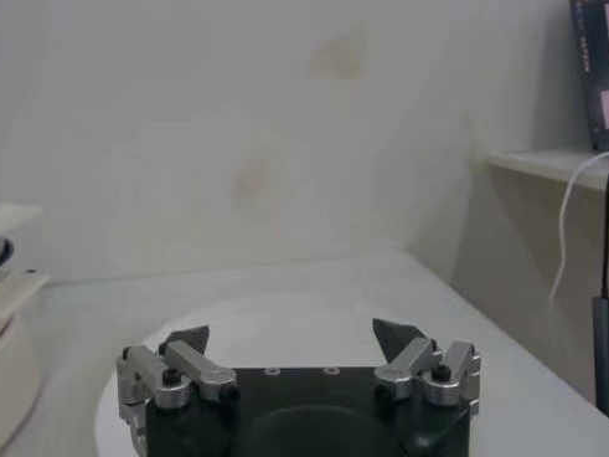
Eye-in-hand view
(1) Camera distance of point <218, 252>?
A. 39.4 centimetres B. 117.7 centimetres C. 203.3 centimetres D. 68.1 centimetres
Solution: D
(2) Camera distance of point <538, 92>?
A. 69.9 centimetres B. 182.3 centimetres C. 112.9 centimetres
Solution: A
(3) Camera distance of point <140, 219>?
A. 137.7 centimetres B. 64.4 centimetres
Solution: B
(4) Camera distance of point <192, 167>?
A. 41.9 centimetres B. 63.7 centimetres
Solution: B
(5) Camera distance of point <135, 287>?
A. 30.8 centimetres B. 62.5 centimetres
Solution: B
